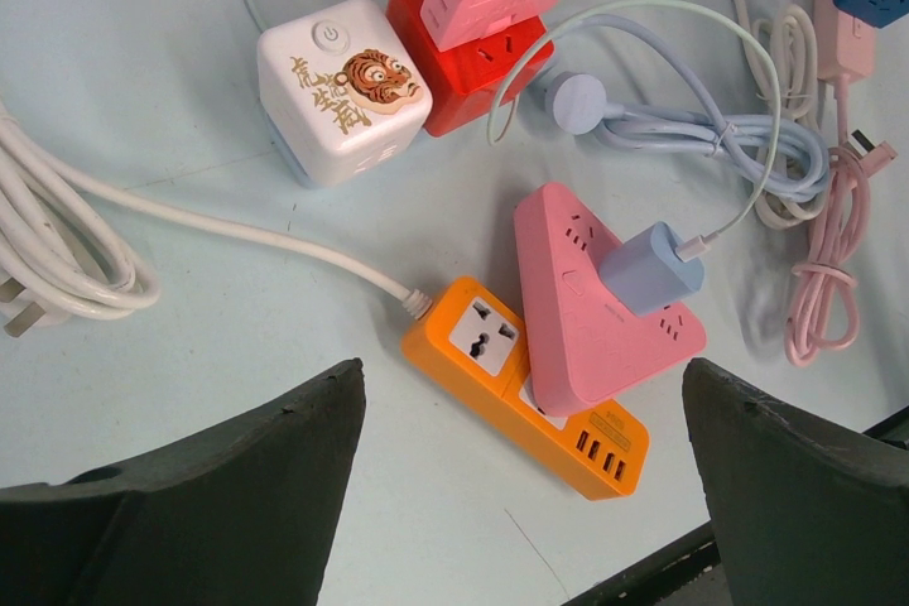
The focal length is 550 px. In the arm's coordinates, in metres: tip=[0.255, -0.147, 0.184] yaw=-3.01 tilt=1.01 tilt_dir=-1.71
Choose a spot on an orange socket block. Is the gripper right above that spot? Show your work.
Orange socket block: pixel (471, 356)
Going straight down, the gripper lands at: (415, 364)
Gap right in the picture ≈ 0.026 m
Gap up in the picture ≈ 0.004 m
Picture right, in the arm's axes = (cos(yaw), sin(yaw)) = (cos(-3.01), sin(-3.01)) = (-0.991, -0.131)
Picture up, in the arm's axes = (-sin(yaw), cos(yaw)) = (0.131, -0.991)
Move = gap right × picture right + gap up × picture up = 0.026 × (-0.991, -0.131) + 0.004 × (0.131, -0.991) = (-0.025, -0.007) m
New position = tip + move = (0.255, -0.147) + (-0.025, -0.007) = (0.230, -0.154) m
Distance to move = √((-0.025)² + (-0.007)²) = 0.026 m
Lined up (within 0.02 m)? 0.026 ≥ 0.02, so no
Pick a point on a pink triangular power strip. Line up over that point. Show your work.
Pink triangular power strip: pixel (601, 347)
Going straight down, the gripper lands at: (415, 364)
Gap right in the picture ≈ 0.095 m
Gap up in the picture ≈ 0.009 m
Picture right, in the arm's axes = (cos(yaw), sin(yaw)) = (cos(-3.01), sin(-3.01)) = (-0.991, -0.131)
Picture up, in the arm's axes = (-sin(yaw), cos(yaw)) = (0.131, -0.991)
Move = gap right × picture right + gap up × picture up = 0.095 × (-0.991, -0.131) + 0.009 × (0.131, -0.991) = (-0.093, -0.021) m
New position = tip + move = (0.255, -0.147) + (-0.093, -0.021) = (0.162, -0.168) m
Distance to move = √((-0.093)² + (-0.021)²) = 0.095 m
Lined up before moving (within 0.02 m)? 0.095 ≥ 0.02, so no
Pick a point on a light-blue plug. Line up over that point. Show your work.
Light-blue plug: pixel (645, 274)
Going straight down, the gripper lands at: (415, 364)
Gap right in the picture ≈ 0.116 m
Gap up in the picture ≈ 0.048 m
Picture right, in the arm's axes = (cos(yaw), sin(yaw)) = (cos(-3.01), sin(-3.01)) = (-0.991, -0.131)
Picture up, in the arm's axes = (-sin(yaw), cos(yaw)) = (0.131, -0.991)
Move = gap right × picture right + gap up × picture up = 0.116 × (-0.991, -0.131) + 0.048 × (0.131, -0.991) = (-0.109, -0.063) m
New position = tip + move = (0.255, -0.147) + (-0.109, -0.063) = (0.146, -0.210) m
Distance to move = √((-0.109)² + (-0.063)²) = 0.126 m
Lined up before moving (within 0.02 m)? 0.126 ≥ 0.02, so no
